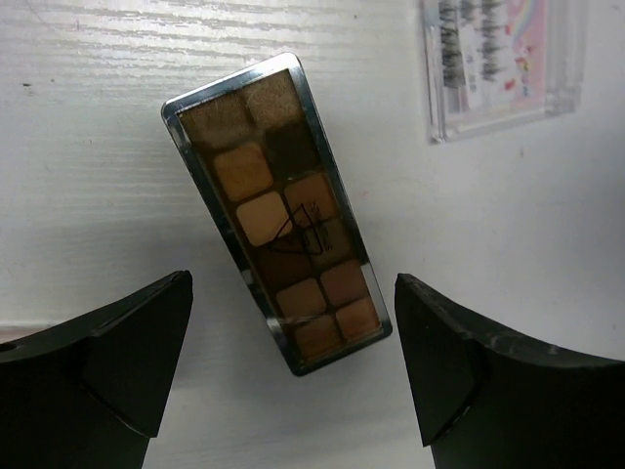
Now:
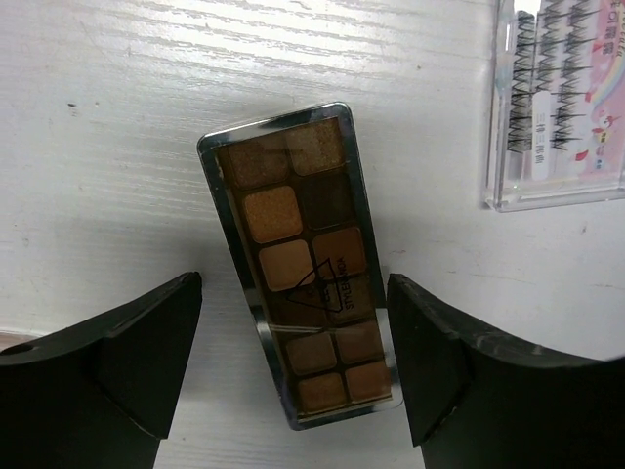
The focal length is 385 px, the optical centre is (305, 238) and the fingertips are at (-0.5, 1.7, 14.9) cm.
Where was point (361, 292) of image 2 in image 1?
[338, 234]
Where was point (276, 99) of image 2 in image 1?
[228, 59]
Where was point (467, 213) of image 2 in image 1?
[418, 150]
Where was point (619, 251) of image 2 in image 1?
[554, 169]
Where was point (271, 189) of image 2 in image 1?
[238, 147]
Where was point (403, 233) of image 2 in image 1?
[364, 175]
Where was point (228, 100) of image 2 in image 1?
[182, 65]
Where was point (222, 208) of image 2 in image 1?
[195, 170]
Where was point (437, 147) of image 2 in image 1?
[383, 89]
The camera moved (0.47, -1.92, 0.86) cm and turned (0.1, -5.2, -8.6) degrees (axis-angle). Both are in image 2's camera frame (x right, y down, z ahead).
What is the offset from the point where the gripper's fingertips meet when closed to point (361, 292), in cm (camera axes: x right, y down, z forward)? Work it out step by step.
In image 1: (338, 234)
Lens distortion: small
With the camera's turn undone = (338, 234) rotated by (-0.1, 5.2, 8.6) degrees = (374, 242)
Shift in y = 242 - 292 = -50 px
Pixels from centre = 242 - 238 = 4 px
Depth = (focal length * move down - pixels from centre * move ahead) / shift = (385 * (-1.92) - 4 * 0.86) / (-50) = (-739.2 - 3.44) / (-50) = -742.64 / (-50) = 14.9 cm
Right of the camera = (x - centre x) * depth / focal length = (361 - 305) * 14.9 / 385 = 2.2 cm
Down from the camera = (y - centre y) * depth / focal length = (292 - 238) * 14.9 / 385 = 2.1 cm
Offset = (right, down, depth) - fingertips = (2.2, 2.1, 14.9) - (-0.5, 1.7, 14.9) = (2.7, 0.4, 0.0) cm
Between the fingers? maybe
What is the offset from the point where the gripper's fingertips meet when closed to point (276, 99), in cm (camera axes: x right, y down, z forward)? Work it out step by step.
In image 1: (228, 59)
Lens distortion: small
With the camera's turn undone = (228, 59) rotated by (-0.1, 5.2, 8.6) degrees = (291, 55)
Shift in y = 55 - 99 = -44 px
Pixels from centre = 55 - 238 = -183 px
Depth = (focal length * move down - pixels from centre * move ahead) / shift = (385 * (-1.92) - (-183) * 0.86) / (-44) = (-739.2 - (-157.38)) / (-44) = -581.82 / (-44) = 13.2 cm
Right of the camera = (x - centre x) * depth / focal length = (276 - 305) * 13.2 / 385 = -1.0 cm
Down from the camera = (y - centre y) * depth / focal length = (99 - 238) * 13.2 / 385 = -4.8 cm
Offset = (right, down, depth) - fingertips = (-1.0, -4.8, 13.2) - (-0.5, 1.7, 14.9) = (-0.5, -6.5, -1.7) cm
Between the fingers? no
